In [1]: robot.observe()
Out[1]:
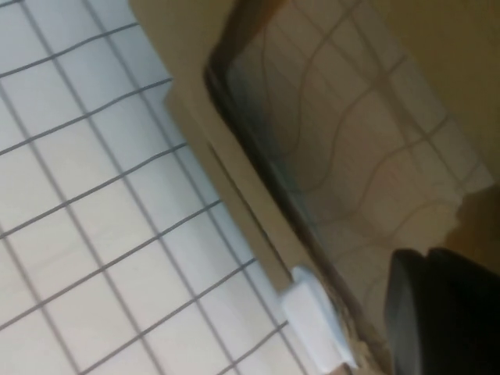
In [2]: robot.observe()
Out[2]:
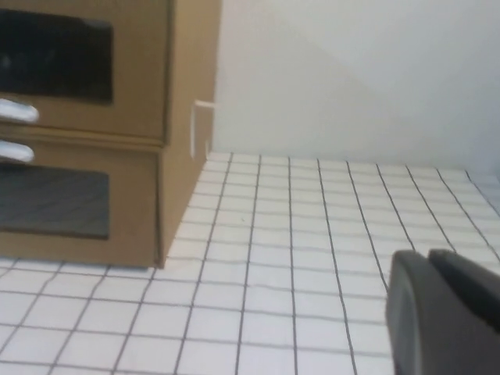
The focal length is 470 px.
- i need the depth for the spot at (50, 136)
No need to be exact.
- ~433 mm
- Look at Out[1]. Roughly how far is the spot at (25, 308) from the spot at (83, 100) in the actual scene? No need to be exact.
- ~146 mm
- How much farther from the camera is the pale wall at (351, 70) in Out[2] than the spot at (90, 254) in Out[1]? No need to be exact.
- 388 mm
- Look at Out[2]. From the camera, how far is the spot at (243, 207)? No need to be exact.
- ~607 mm
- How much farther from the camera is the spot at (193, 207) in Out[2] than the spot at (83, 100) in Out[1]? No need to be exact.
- 262 mm
